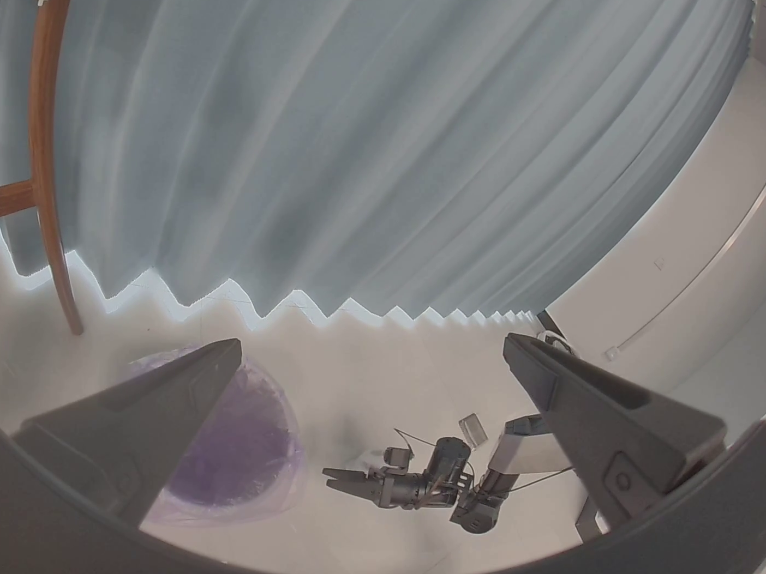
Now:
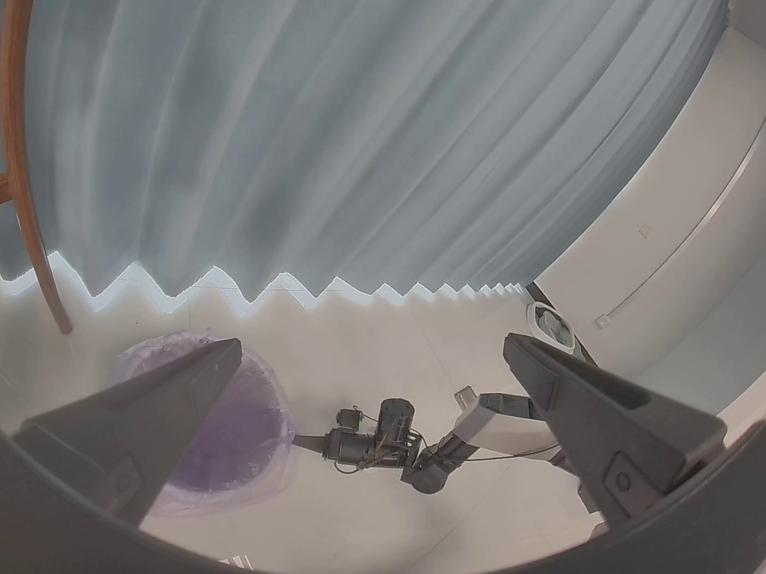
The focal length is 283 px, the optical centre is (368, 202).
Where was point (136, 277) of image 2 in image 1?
[151, 283]
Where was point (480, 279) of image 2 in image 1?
[492, 306]
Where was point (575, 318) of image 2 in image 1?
[584, 348]
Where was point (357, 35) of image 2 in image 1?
[388, 63]
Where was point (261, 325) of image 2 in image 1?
[271, 341]
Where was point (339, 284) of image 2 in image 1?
[351, 304]
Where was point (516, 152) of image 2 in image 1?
[536, 183]
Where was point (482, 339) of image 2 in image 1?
[488, 365]
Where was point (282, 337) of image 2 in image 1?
[292, 354]
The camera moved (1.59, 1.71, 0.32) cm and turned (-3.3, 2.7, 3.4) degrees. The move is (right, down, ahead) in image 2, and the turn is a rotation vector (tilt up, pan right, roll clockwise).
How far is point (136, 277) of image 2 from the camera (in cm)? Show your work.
Same point in image 1: (151, 283)
Lens distortion: too large to triangulate
Depth ~ 54.2 cm
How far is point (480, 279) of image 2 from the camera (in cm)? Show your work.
Same point in image 1: (492, 306)
Lens distortion: too large to triangulate
Depth ~ 139.5 cm
